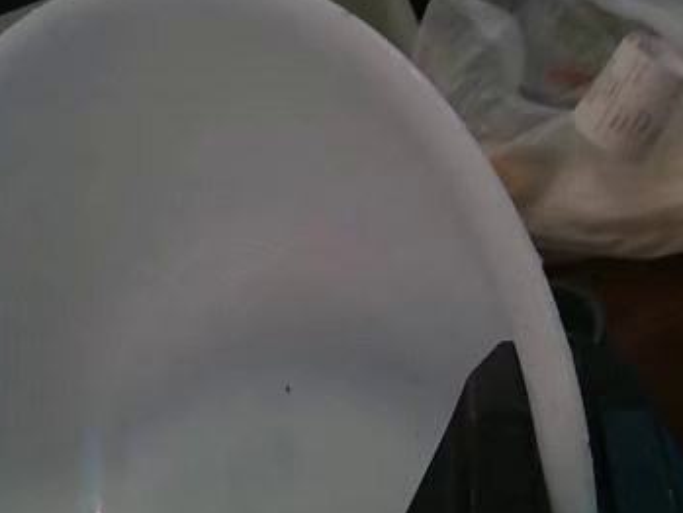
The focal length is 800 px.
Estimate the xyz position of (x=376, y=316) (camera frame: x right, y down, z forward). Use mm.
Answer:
(5, 9, 120)

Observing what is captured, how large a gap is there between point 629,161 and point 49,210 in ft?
1.054

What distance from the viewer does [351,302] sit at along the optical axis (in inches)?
4.85

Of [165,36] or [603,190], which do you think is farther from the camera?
[603,190]

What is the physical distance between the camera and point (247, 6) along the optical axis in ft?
0.325

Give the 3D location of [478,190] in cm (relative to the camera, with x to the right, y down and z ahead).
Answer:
(1.3, -0.6, 7.6)

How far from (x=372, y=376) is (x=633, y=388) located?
5.2 centimetres

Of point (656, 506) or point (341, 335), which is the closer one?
point (656, 506)

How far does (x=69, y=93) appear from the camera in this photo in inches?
5.01

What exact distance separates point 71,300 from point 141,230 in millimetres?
20

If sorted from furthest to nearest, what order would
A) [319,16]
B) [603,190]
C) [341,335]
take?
[603,190], [341,335], [319,16]

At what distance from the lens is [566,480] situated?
0.067 m

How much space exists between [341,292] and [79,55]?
5.1cm

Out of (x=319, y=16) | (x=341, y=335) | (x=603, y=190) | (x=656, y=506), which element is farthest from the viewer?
(x=603, y=190)

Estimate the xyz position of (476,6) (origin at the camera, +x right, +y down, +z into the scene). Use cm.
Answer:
(8.0, -14.8, 46.5)

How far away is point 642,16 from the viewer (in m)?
0.421

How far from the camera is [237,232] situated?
5.31 inches

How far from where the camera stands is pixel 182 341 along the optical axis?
14.6cm

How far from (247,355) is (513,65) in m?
0.377

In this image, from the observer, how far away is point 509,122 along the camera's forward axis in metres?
0.456

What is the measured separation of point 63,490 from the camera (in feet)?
0.506

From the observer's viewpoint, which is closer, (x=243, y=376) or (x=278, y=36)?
(x=278, y=36)
